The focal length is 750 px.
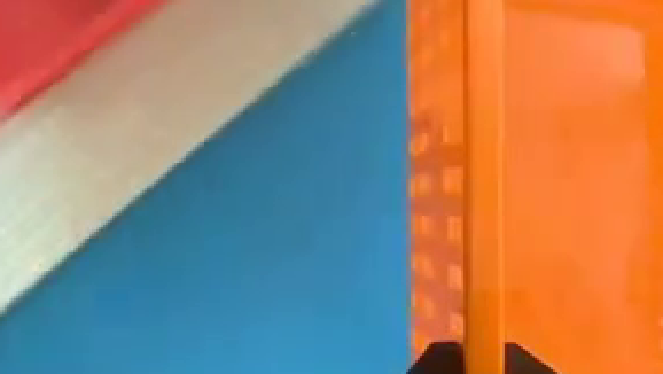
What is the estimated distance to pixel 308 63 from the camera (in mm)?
271

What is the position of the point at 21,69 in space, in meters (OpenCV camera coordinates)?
(-0.097, -0.036, 0.254)

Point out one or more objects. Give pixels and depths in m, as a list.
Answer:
- orange basket (466, 285): 0.091 m

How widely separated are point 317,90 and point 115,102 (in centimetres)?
6.7

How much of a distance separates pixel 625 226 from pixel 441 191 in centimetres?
8.0

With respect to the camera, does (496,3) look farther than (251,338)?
No

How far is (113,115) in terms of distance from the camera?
259 millimetres

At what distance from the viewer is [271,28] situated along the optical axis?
268 mm

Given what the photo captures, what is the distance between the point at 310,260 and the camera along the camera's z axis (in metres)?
0.273

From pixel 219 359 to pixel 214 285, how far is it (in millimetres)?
26

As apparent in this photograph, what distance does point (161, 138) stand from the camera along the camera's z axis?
26.1cm

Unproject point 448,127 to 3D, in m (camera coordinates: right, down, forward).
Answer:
(0.017, -0.009, 0.110)

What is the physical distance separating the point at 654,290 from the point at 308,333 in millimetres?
134

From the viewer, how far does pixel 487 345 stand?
0.292ft

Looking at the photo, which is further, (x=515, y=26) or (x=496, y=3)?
(x=515, y=26)

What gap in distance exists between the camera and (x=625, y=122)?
177 millimetres

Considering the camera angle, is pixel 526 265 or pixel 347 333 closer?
pixel 526 265

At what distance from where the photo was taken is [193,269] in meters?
0.266
